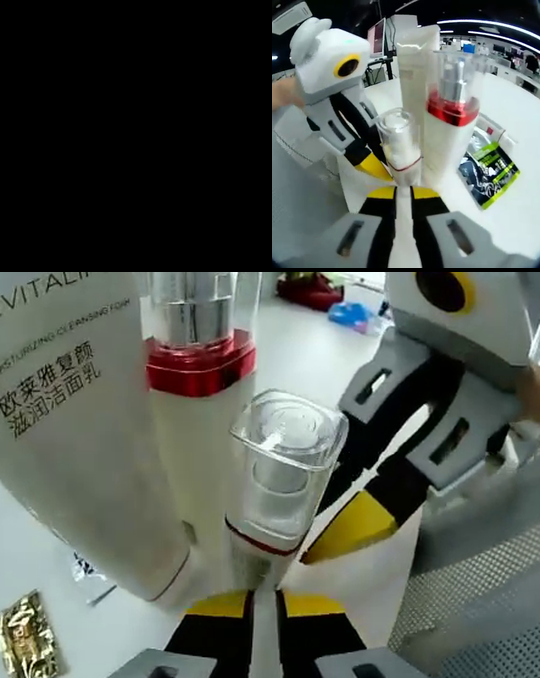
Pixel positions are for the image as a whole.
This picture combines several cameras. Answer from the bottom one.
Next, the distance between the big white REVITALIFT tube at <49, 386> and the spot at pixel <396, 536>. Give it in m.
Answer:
about 0.222 meters
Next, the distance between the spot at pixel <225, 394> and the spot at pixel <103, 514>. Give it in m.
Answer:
about 0.050 meters
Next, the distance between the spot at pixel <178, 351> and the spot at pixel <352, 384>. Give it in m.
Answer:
about 0.095 meters
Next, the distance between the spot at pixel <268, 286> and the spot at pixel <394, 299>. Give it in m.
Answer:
about 0.838 meters
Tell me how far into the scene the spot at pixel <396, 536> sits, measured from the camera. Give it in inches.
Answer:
about 7.4 inches
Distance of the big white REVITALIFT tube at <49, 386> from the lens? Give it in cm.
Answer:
about 3.3 centimeters
